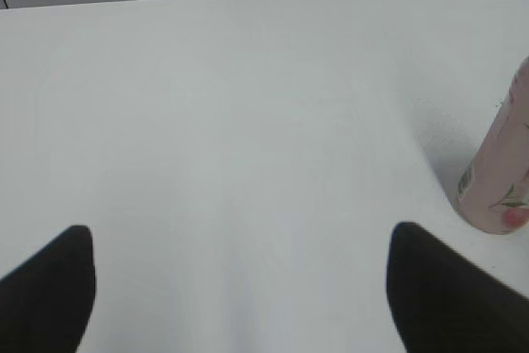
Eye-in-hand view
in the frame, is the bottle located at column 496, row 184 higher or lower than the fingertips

Higher

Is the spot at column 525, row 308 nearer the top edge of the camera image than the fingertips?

No

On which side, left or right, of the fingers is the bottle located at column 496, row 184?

Right

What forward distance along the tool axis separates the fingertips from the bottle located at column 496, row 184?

232 millimeters

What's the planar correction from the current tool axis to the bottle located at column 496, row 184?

Right by 207 millimeters and down by 104 millimeters

